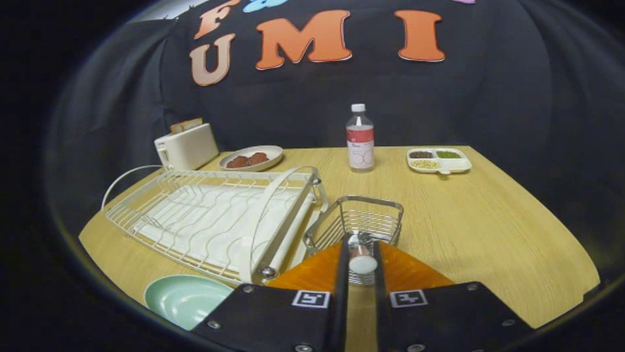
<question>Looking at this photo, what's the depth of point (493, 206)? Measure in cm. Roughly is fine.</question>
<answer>~28 cm</answer>
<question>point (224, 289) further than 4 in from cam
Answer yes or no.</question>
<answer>yes</answer>
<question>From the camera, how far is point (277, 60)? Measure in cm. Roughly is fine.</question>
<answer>~78 cm</answer>
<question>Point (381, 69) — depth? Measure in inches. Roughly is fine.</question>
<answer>~26 in</answer>
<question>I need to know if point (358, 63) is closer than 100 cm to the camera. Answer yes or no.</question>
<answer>yes</answer>
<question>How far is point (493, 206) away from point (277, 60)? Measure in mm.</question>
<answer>~919 mm</answer>
